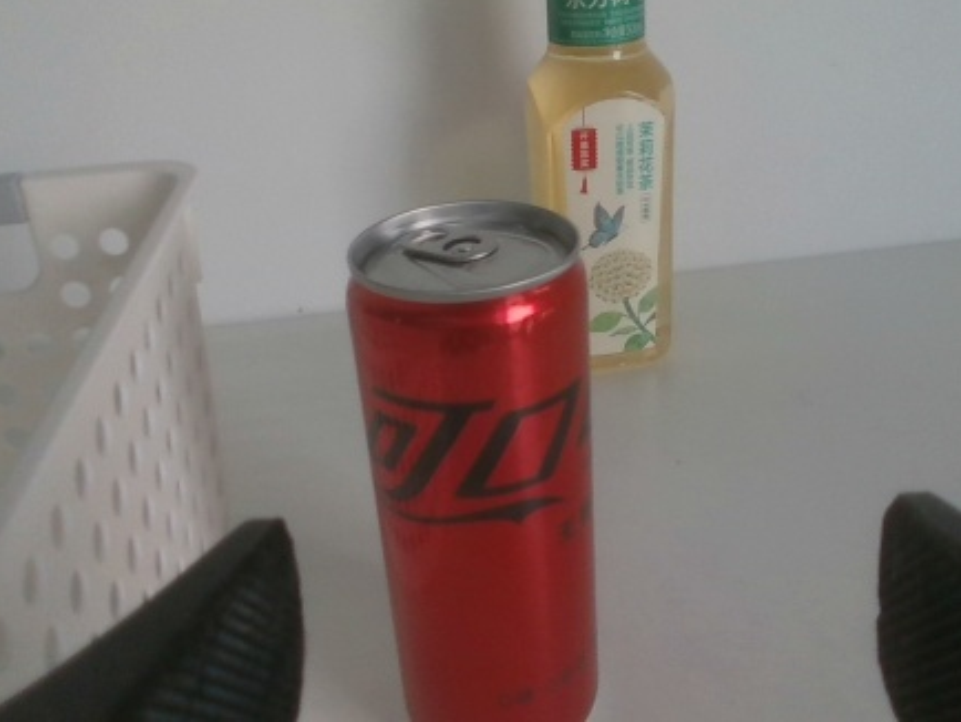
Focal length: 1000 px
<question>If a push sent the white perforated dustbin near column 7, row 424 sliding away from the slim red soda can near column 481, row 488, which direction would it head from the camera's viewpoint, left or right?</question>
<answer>Left.</answer>
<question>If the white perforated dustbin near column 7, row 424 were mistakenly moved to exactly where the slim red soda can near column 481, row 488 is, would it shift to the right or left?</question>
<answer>Right.</answer>
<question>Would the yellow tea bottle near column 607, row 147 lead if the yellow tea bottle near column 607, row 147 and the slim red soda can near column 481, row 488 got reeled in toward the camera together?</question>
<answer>No.</answer>
